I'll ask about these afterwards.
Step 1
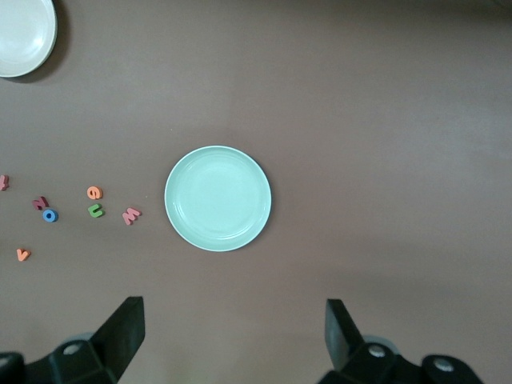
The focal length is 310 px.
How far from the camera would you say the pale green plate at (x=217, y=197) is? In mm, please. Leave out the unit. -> 592
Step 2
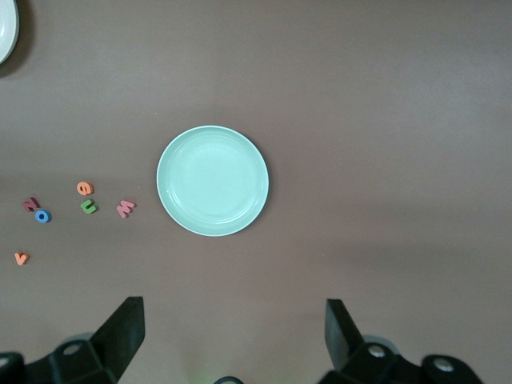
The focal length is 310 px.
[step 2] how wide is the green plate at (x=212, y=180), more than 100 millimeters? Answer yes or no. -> Yes.
